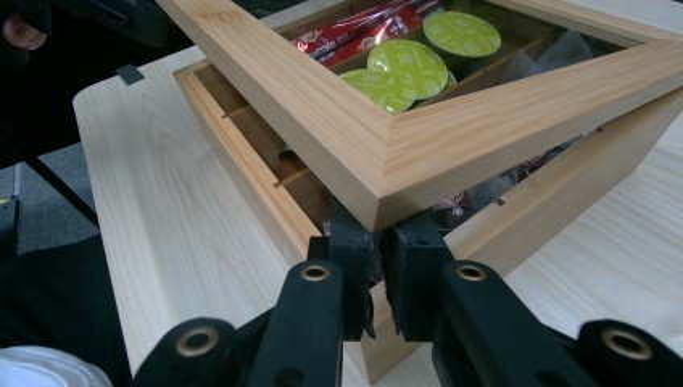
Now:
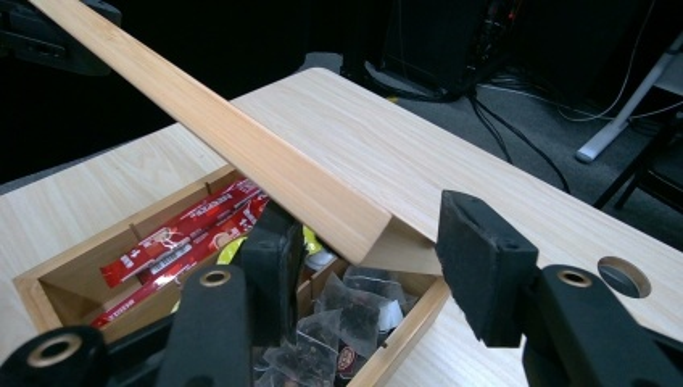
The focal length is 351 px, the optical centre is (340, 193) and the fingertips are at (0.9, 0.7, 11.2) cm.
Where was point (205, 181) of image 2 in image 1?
[349, 2]
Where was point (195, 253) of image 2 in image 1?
[342, 55]
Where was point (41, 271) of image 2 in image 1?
[196, 66]
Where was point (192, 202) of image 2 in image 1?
[335, 18]
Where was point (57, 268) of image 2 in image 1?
[209, 65]
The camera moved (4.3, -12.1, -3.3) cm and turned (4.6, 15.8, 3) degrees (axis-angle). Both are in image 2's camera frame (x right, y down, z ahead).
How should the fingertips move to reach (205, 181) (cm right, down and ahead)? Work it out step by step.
Same point in image 1: (349, 2)
Lens distortion: small
Corrected for the turn = (349, 2) rotated by (-4.6, -15.8, -3) degrees = (243, 34)
Disparity in y = 34 - 181 = -147 px
Pixels from centre = 34 - 193 = -159 px
Depth = (focal length * move down - pixels from centre * move ahead) / disparity = (351 * (-12.1) - (-159) * (-3.3)) / (-147) = (-4247.1 - 524.7) / (-147) = -4771.8 / (-147) = 32.5 cm
Right of the camera = (x - centre x) * depth / focal length = (205 - 340) * 32.5 / 351 = -12.5 cm
Down from the camera = (y - centre y) * depth / focal length = (181 - 193) * 32.5 / 351 = -1.1 cm
From the fingertips = (right, down, depth) - fingertips = (-12.5, -1.1, 32.5) - (0.9, 0.7, 11.2) = (-13.4, -1.8, 21.3) cm
If I closed now, would that point be between the fingertips? no
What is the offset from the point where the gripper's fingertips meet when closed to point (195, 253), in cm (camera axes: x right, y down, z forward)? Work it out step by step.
Same point in image 1: (342, 55)
Lens distortion: small
Corrected for the turn = (342, 55) rotated by (-4.6, -15.8, -3) degrees = (237, 85)
Disparity in y = 85 - 253 = -168 px
Pixels from centre = 85 - 193 = -108 px
Depth = (focal length * move down - pixels from centre * move ahead) / disparity = (351 * (-12.1) - (-108) * (-3.3)) / (-168) = (-4247.1 - 356.4) / (-168) = -4603.5 / (-168) = 27.4 cm
Right of the camera = (x - centre x) * depth / focal length = (195 - 340) * 27.4 / 351 = -11.3 cm
Down from the camera = (y - centre y) * depth / focal length = (253 - 193) * 27.4 / 351 = 4.7 cm
From the fingertips = (right, down, depth) - fingertips = (-11.3, 4.7, 27.4) - (0.9, 0.7, 11.2) = (-12.2, 4.0, 16.2) cm
If I closed now, would that point be between the fingertips? no
